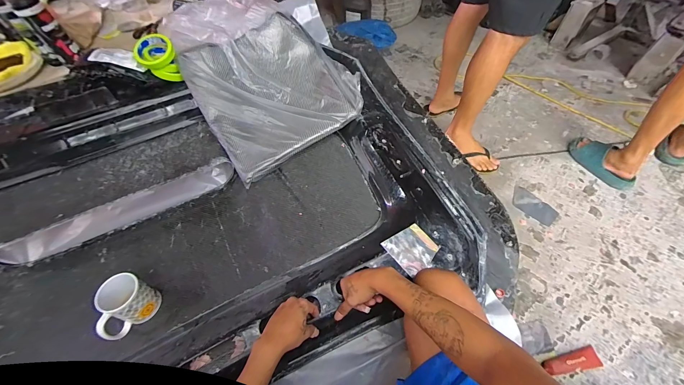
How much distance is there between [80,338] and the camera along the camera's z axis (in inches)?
24.03

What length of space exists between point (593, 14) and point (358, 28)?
1.24 metres

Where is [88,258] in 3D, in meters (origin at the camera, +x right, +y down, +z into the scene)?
(-0.613, 0.159, 0.700)

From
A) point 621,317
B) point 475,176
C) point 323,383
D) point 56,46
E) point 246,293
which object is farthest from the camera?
point 56,46

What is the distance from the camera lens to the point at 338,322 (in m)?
0.62

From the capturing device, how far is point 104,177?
28.49 inches

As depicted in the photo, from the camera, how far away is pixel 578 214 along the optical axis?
3.430 ft

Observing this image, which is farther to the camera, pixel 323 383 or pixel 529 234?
pixel 529 234

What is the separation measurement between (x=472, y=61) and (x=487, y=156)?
1.238 feet

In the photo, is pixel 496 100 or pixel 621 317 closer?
pixel 621 317

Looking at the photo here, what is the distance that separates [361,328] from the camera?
0.63 m

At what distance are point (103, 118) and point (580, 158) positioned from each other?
165.7 cm

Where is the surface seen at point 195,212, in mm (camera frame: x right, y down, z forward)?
(-398, 54, 788)

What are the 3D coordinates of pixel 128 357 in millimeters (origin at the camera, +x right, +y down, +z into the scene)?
(-426, 330, 578)

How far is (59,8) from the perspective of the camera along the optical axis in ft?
4.36

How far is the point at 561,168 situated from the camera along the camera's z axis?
1166 millimetres

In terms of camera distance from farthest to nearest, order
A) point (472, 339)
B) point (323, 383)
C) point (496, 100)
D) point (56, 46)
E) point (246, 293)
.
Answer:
1. point (496, 100)
2. point (56, 46)
3. point (246, 293)
4. point (323, 383)
5. point (472, 339)

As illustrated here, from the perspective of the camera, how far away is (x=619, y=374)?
768 millimetres

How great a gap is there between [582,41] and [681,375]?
176.3cm

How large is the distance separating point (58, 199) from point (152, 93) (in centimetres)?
34.3

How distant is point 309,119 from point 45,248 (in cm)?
72.5

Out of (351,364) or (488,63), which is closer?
(351,364)

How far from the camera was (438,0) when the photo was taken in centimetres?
198.5
